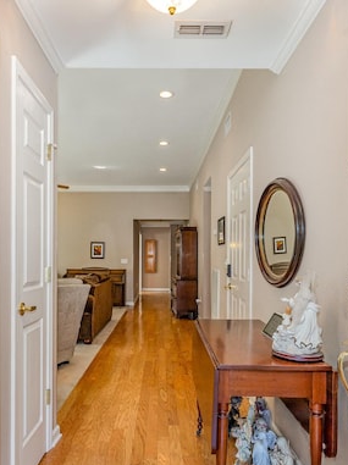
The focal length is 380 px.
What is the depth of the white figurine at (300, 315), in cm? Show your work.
Edge pixels: (301, 280), (305, 361)
Physical size ≈ 34.0 cm
Size in the image = √((305 − 301)² + (361 − 280)²) = 81 px
Distance from the camera = focal length × physical size / size in the image = 380 × 34.0 / 81 = 159.5 cm
